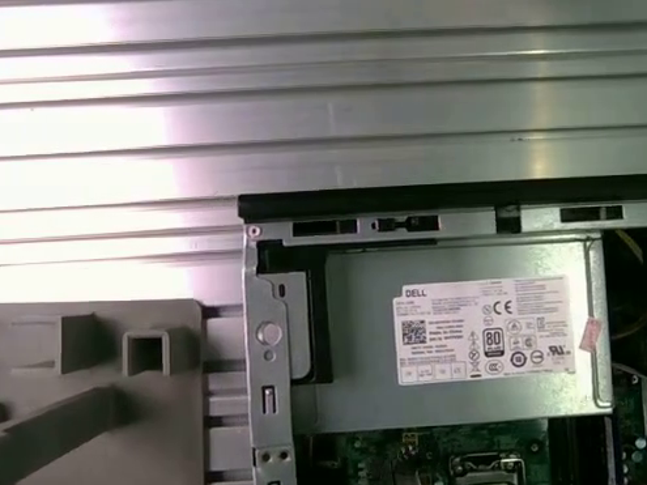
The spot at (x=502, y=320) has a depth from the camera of 22 cm.
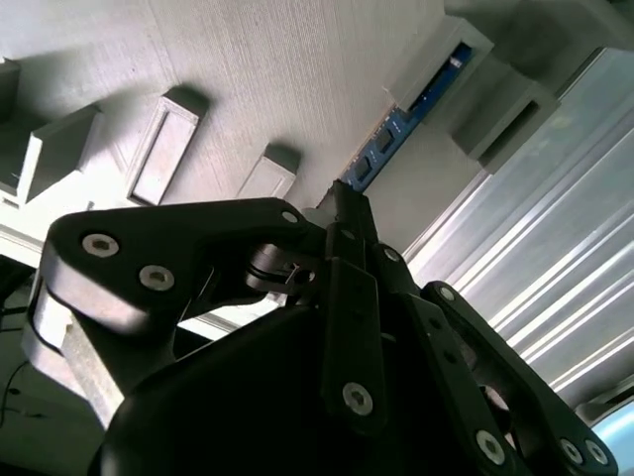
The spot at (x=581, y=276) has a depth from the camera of 22 cm.
